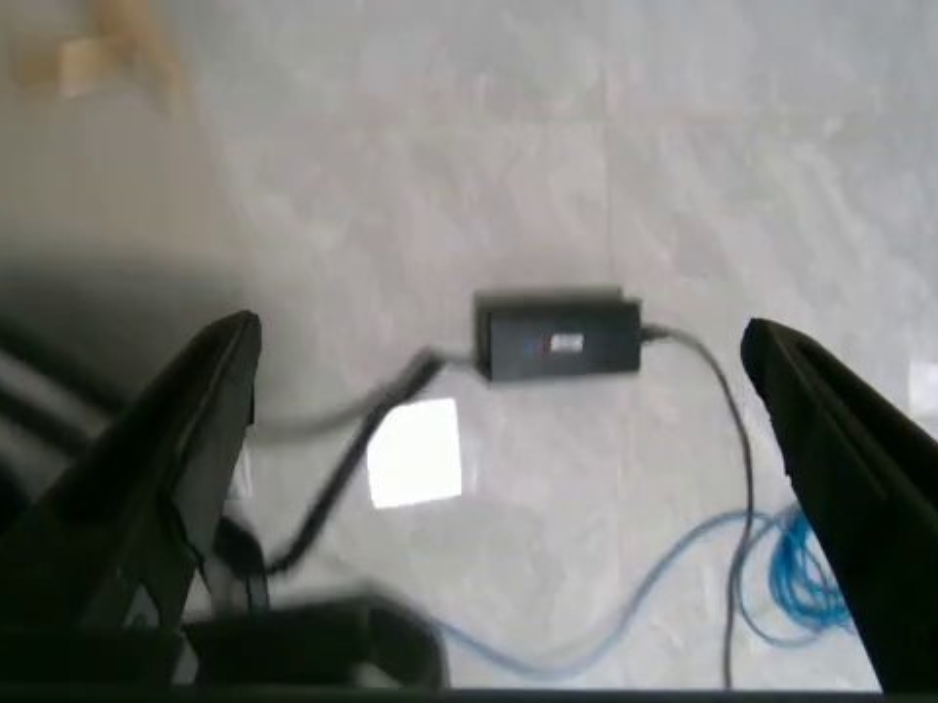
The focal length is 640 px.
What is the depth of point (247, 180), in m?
0.731
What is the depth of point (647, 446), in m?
0.907
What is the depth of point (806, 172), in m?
0.901
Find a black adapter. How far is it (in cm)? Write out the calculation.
Location: (550, 334)
Edges: (477, 338), (639, 330)
Apparent size = sqrt((639 - 477)^2 + (338 - 330)^2) = 162 px
Physical size ≈ 21.2 cm
Distance from the camera = focal length * physical size / apparent size = 640 * 21.2 / 162 = 83.8 cm
